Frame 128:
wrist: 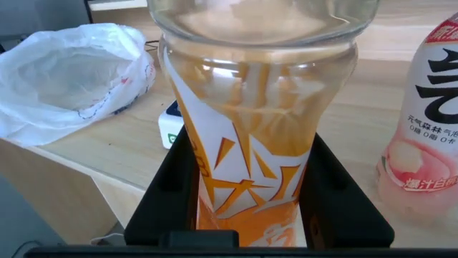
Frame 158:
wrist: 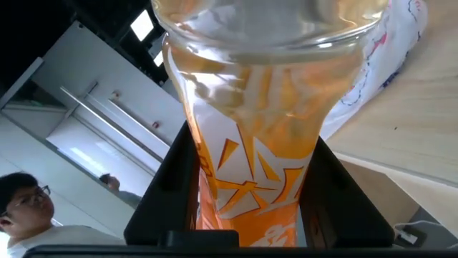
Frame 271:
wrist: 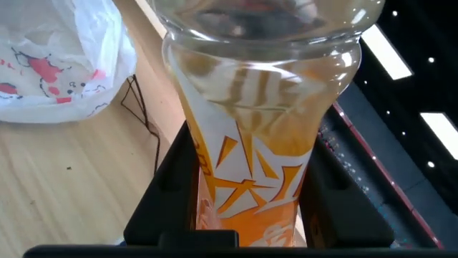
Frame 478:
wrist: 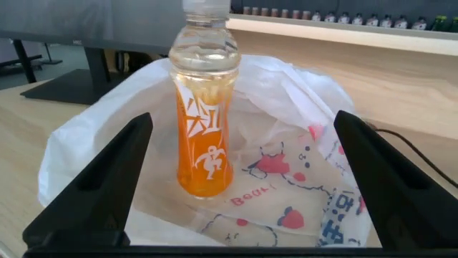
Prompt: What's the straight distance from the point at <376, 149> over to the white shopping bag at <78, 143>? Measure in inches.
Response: 7.1 inches

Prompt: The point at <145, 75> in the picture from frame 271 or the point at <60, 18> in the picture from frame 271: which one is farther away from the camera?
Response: the point at <145, 75> in the picture from frame 271

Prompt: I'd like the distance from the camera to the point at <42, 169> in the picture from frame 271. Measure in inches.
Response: 10.6 inches

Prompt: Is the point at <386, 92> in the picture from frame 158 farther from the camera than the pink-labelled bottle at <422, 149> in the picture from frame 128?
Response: yep

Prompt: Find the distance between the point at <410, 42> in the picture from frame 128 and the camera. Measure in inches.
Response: 18.5 inches

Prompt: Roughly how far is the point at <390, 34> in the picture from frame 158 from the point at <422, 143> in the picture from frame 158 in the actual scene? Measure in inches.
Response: 7.7 inches

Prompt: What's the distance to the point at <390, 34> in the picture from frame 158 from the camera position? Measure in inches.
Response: 13.9 inches

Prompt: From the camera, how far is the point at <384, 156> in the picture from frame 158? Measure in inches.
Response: 11.3 inches

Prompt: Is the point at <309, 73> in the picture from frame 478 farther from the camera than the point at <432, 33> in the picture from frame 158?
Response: nope

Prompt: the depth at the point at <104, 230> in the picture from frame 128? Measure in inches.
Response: 53.5 inches

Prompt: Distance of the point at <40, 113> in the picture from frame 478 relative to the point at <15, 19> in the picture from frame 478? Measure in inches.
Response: 10.1 inches

